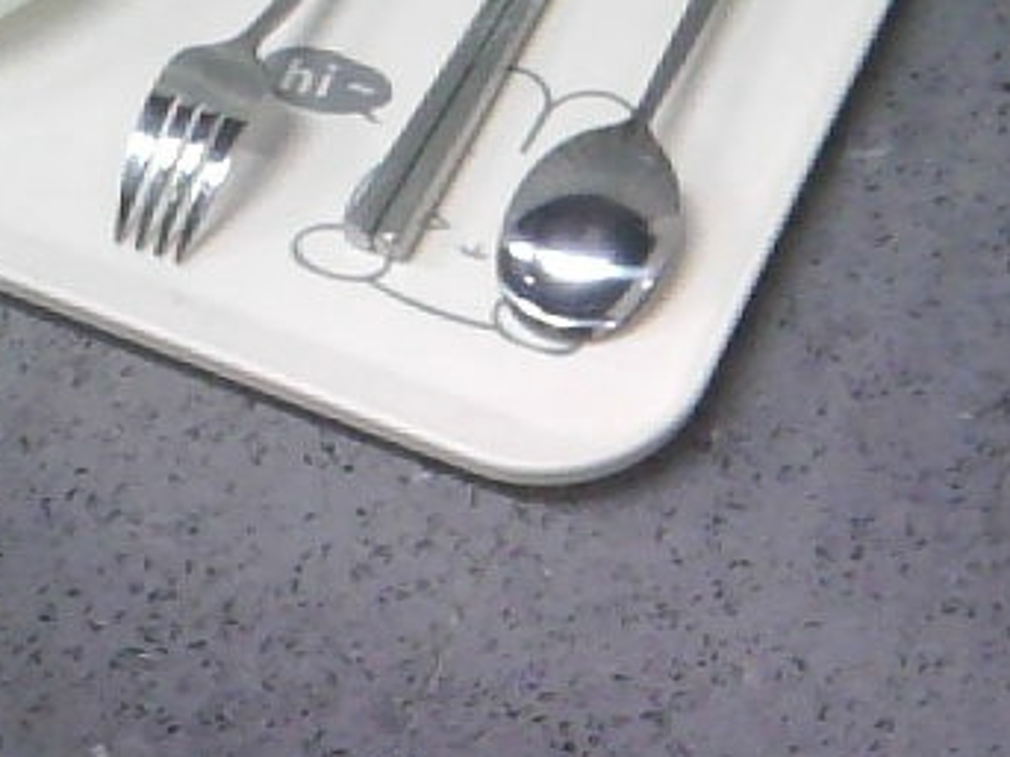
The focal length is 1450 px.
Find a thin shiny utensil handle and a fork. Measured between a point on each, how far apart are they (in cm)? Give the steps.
Thin shiny utensil handle: pixel (387, 216), depth ≈ 30.8 cm
Fork: pixel (210, 86), depth ≈ 31.3 cm
Difference in the image plane ≈ 4.8 cm
Depth difference = 31.3 - 30.8 = 0.5 cm
Total distance = sqrt(difference in the image plane^2 + depth difference^2) = sqrt(4.8^2 + 0.5^2) = 4.8 cm
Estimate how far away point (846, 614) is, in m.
0.272
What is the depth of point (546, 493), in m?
0.285
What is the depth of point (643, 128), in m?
0.307
